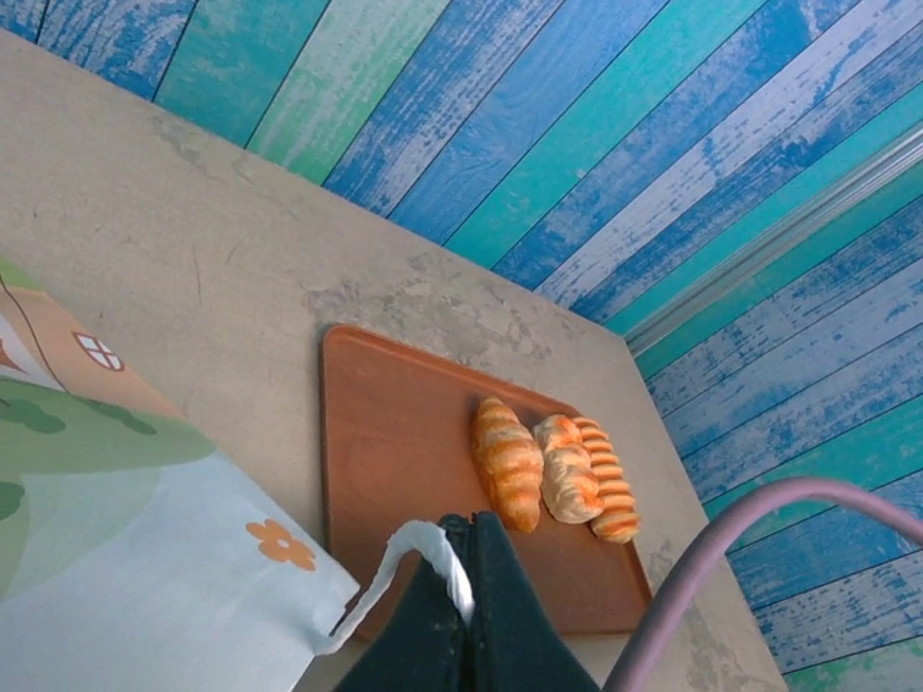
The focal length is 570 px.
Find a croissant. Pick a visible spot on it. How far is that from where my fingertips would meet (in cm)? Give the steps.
Where the fingertips would meet: at (467, 542), depth ≈ 9.5 cm
Croissant: at (505, 450), depth ≈ 51.6 cm
Ahead = object depth - fingertip depth = 51.6 - 9.5 = 42.1 cm
Right of the fingertips ≈ 3.7 cm
Down from the fingertips ≈ 6.2 cm
Straight-line distance = √(ahead² + right² + down²) = √(42.1² + 3.7² + 6.2²) = 42.7 cm
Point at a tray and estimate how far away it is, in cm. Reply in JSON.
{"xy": [398, 402], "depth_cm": 51.4}
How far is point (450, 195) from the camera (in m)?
0.722
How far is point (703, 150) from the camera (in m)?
0.757
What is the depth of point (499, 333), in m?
0.721
